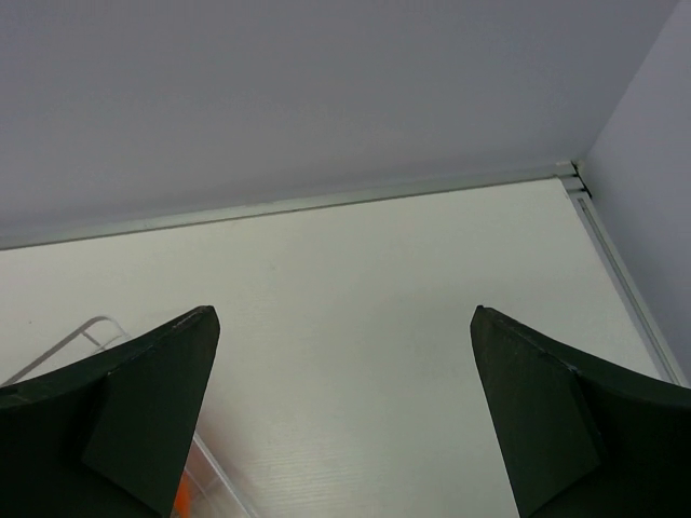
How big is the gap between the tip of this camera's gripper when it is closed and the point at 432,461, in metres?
0.367

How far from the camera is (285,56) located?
0.459 meters

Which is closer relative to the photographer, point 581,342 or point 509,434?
point 509,434

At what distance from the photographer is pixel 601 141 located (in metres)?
0.616

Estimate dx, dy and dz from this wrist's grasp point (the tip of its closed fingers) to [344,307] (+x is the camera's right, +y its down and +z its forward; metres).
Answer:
(0.004, 0.043, 0.395)

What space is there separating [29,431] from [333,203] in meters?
0.586

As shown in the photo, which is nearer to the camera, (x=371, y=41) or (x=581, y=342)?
(x=371, y=41)

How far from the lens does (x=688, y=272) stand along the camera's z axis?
19.48 inches

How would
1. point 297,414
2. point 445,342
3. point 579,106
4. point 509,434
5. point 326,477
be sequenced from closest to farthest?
1. point 509,434
2. point 326,477
3. point 297,414
4. point 445,342
5. point 579,106

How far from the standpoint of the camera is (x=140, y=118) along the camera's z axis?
50.4 cm

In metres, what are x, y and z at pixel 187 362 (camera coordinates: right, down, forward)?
(-0.045, 0.030, 0.123)

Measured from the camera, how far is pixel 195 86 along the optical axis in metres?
0.477

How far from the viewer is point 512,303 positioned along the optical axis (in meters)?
0.531

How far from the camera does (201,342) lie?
13.5 centimetres

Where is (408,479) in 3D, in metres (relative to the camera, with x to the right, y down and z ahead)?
(0.069, 0.230, 0.437)

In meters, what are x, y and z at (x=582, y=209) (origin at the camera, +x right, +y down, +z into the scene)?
(0.347, -0.068, 0.609)

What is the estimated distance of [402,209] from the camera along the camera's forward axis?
0.620m

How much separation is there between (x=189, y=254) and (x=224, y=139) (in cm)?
17.0

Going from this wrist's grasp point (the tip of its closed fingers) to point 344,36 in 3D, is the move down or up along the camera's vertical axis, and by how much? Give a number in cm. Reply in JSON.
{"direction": "up", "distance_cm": 25.4}

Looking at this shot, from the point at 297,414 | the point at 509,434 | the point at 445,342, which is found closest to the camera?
the point at 509,434

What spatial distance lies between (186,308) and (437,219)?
1.198ft

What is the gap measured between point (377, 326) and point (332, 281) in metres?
0.087

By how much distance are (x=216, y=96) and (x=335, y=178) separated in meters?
0.211

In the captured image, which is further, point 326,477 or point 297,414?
point 297,414

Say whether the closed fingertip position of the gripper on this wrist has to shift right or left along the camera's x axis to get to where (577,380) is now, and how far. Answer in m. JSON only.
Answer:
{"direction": "right", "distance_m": 0.045}

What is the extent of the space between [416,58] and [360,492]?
18.63 inches

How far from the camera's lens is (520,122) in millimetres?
582
